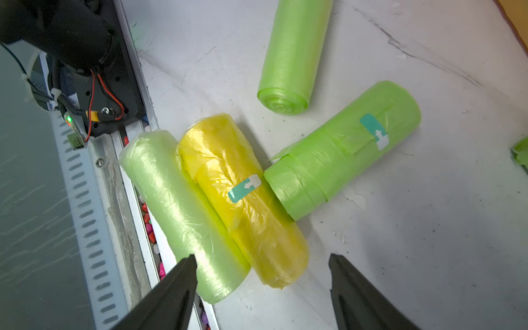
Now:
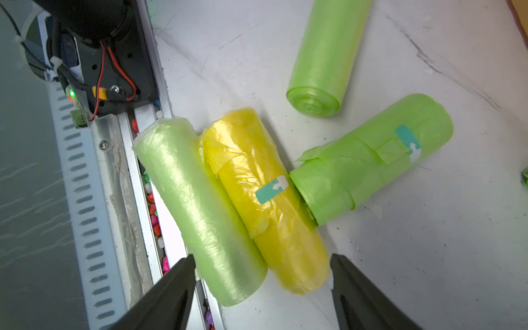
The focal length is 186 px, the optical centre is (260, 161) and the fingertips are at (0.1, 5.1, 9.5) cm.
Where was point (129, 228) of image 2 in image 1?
[126, 237]
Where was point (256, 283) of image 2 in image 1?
[237, 280]
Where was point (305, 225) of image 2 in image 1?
[277, 220]
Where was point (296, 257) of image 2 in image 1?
[270, 251]
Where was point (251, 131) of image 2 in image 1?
[222, 136]
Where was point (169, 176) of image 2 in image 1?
[150, 184]
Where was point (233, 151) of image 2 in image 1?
[206, 155]
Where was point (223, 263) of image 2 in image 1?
[203, 261]
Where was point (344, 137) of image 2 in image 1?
[314, 132]
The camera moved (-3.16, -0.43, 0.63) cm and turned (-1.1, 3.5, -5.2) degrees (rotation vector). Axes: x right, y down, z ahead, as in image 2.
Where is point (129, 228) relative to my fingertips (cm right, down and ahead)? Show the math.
Match in image 1: (126, 237)
Lens distortion: small
Corrected for the turn = (126, 237) rotated by (1.1, -3.5, 5.2) degrees = (102, 223)
Parallax in x = 102 − 129 = -27 px
Pixels from centre = 102 − 260 = -158 px
Depth = (focal length × move right − pixels from centre × move ahead) / parallax = (186 × (-3.16) − (-158) × 0.63) / (-27) = (-587.76 − (-99.54)) / (-27) = -488.22 / (-27) = 18.1 cm
Right of the camera ≈ -12.8 cm
Down from the camera ≈ 6.1 cm
Offset = (right, down, depth) − fingertips = (-12.8, 6.1, 18.1) − (0.1, 5.1, 9.5) = (-12.9, 1.0, 8.6) cm
Between the fingers? no
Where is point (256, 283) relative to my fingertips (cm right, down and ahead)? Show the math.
Match in image 1: (237, 280)
Lens distortion: small
Corrected for the turn = (237, 280) rotated by (1.1, -3.5, 5.2) degrees = (215, 273)
Parallax in x = 215 − 256 = -41 px
Pixels from centre = 215 − 260 = -45 px
Depth = (focal length × move right − pixels from centre × move ahead) / parallax = (186 × (-3.16) − (-45) × 0.63) / (-41) = (-587.76 − (-28.35)) / (-41) = -559.41 / (-41) = 13.6 cm
Right of the camera ≈ -0.3 cm
Down from the camera ≈ 8.3 cm
Offset = (right, down, depth) − fingertips = (-0.3, 8.3, 13.6) − (0.1, 5.1, 9.5) = (-0.4, 3.2, 4.1) cm
Between the fingers? no
